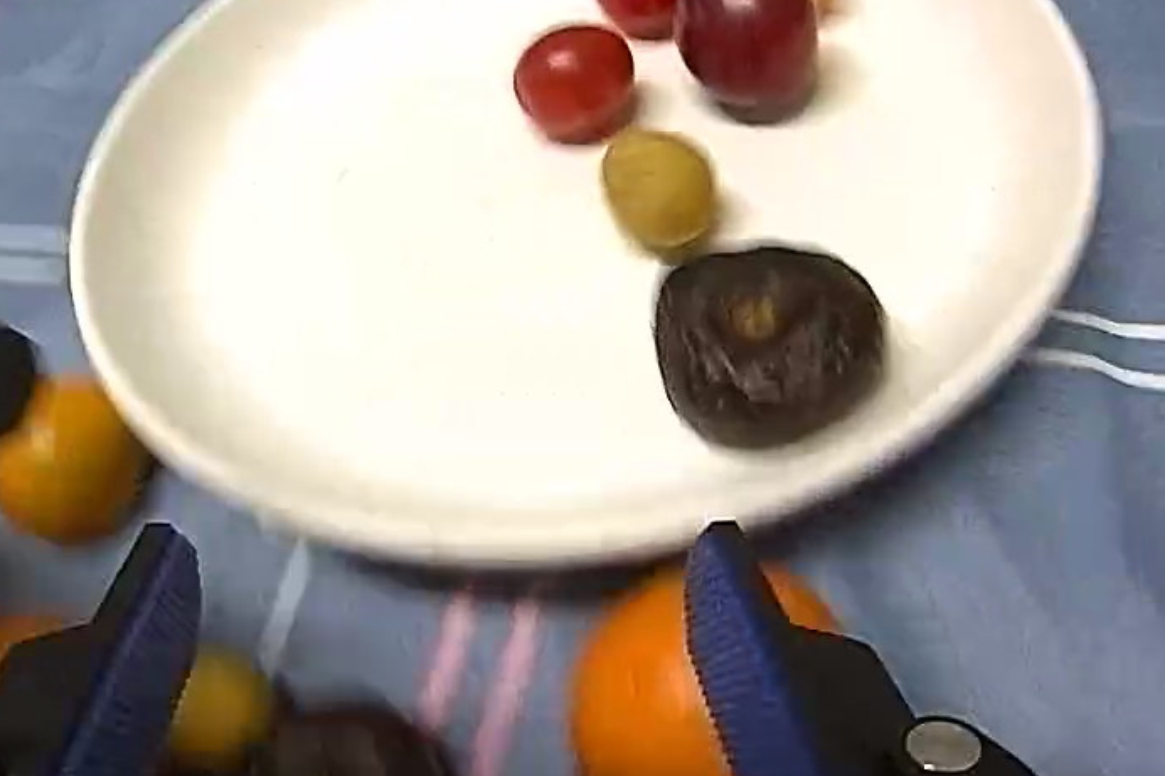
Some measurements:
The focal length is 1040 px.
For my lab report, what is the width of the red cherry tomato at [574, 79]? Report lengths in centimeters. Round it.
Around 3 cm.
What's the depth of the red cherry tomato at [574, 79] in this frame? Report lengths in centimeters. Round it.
Around 25 cm.
